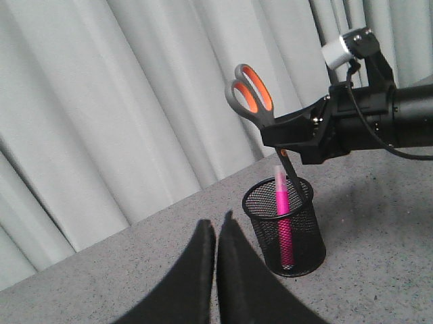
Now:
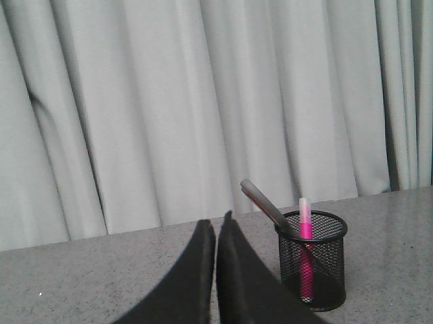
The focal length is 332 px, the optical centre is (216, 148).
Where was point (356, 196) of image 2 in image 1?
hidden
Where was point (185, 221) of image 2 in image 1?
[152, 212]
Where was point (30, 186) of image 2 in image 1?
out of view
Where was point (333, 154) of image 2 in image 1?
[281, 100]
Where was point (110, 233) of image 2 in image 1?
[78, 250]
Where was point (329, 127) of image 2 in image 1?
[270, 75]
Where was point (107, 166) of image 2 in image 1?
[47, 187]
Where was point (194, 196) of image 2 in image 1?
[154, 186]
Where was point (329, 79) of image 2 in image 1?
[258, 24]
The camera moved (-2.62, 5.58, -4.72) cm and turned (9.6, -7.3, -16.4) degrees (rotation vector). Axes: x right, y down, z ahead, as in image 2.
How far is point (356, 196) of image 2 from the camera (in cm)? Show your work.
Match in image 1: hidden, so can't triangulate
Estimated depth ~ 75.7 cm
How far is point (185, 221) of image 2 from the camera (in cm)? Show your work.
Match in image 1: (152, 212)
Lens distortion: small
Without the rotation = (152, 212) rotated by (-9.6, 7.3, 16.4) degrees = (169, 254)
Shift in y = 254 - 221 = 33 px
Pixels from centre = 254 - 148 = 106 px
Depth = (focal length * move down - pixels from centre * move ahead) / shift = (332 * 5.58 - 106 * (-4.72)) / 33 = (1852.56 - (-500.32)) / 33 = 2352.88 / 33 = 71.3 cm
